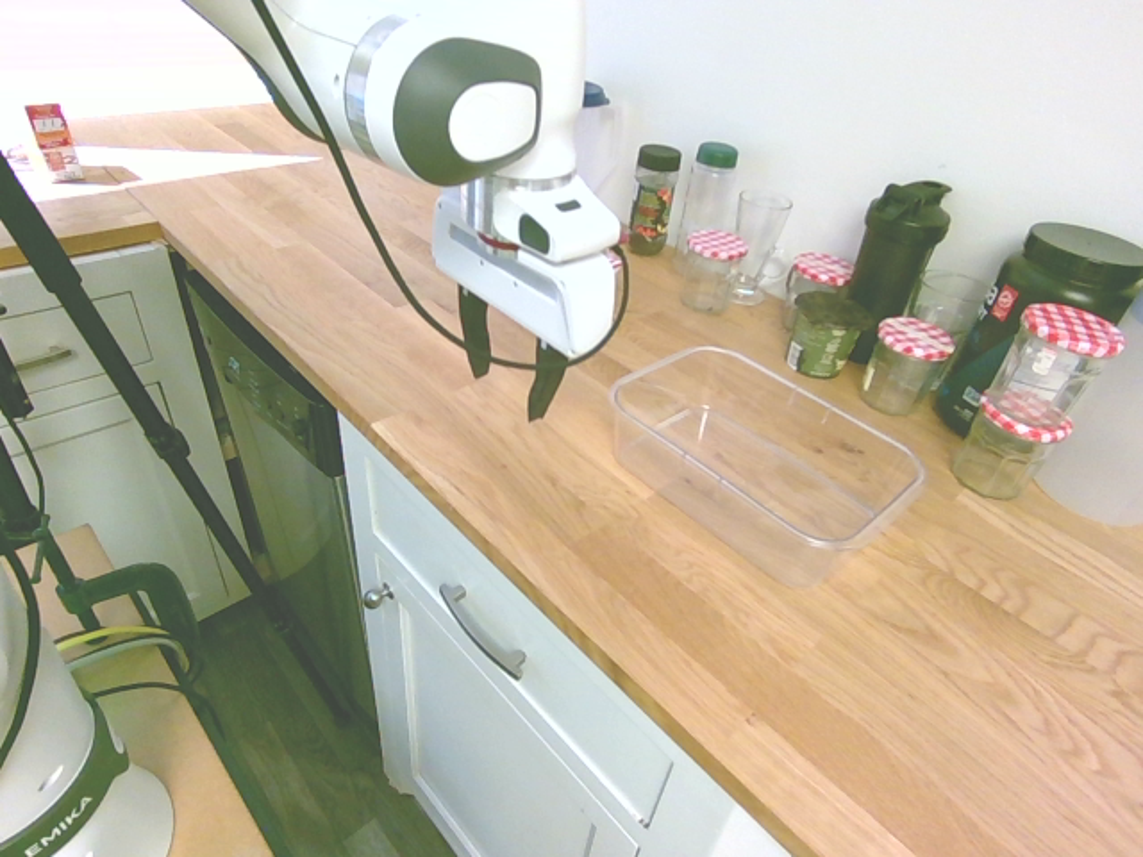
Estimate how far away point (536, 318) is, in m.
0.561
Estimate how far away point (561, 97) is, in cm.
47.2
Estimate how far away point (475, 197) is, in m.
0.517
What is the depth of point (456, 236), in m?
0.605
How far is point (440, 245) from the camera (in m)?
0.625
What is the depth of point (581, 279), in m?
0.509
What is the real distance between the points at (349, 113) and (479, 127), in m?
0.084
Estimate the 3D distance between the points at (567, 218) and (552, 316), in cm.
7.9
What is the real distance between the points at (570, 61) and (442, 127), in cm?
12.2
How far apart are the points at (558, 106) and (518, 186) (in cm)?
6.0
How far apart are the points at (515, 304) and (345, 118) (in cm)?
19.4
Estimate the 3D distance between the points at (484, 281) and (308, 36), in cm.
22.2
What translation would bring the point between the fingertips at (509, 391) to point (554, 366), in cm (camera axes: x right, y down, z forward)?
4.5, -1.8, -6.7
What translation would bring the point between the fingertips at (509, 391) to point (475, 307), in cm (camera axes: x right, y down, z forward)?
-2.8, -7.5, -3.1
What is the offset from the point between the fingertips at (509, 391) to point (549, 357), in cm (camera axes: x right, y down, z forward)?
4.1, -2.4, -8.2
